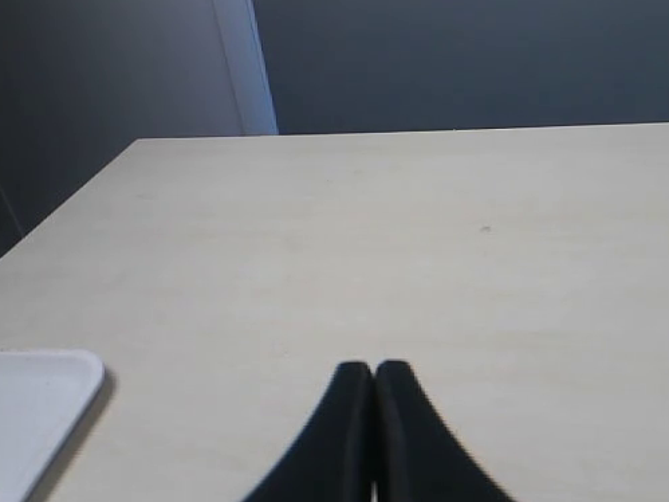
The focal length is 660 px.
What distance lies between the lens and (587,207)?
1.744ft

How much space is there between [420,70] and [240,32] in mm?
280

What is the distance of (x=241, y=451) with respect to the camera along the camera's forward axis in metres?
0.365

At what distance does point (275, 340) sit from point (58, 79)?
0.879 m

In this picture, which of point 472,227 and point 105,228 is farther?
point 105,228

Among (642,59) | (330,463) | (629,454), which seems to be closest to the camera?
(330,463)

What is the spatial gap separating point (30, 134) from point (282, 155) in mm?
714

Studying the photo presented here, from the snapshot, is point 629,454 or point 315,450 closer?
point 315,450

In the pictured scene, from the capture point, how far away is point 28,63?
1.130 meters

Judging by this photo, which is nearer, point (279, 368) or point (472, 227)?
point (279, 368)

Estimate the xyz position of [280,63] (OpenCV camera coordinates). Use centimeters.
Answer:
(-8.0, -28.0, 98.8)

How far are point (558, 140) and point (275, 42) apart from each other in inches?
19.18

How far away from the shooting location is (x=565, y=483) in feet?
1.048

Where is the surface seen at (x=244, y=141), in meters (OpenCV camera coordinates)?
(-0.101, -0.124, 0.748)

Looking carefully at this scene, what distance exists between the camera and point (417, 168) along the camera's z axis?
2.078 ft

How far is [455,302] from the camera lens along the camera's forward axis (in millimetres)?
450

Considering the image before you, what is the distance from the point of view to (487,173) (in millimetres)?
603

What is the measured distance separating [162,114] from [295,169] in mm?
531

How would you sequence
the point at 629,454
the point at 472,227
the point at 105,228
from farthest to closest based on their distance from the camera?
the point at 105,228, the point at 472,227, the point at 629,454

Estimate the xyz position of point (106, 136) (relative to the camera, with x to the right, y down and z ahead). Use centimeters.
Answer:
(-39.7, -20.1, 117.5)

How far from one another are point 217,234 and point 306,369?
0.673 feet

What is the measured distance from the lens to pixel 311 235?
55.5cm

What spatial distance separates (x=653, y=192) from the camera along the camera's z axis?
53.8cm
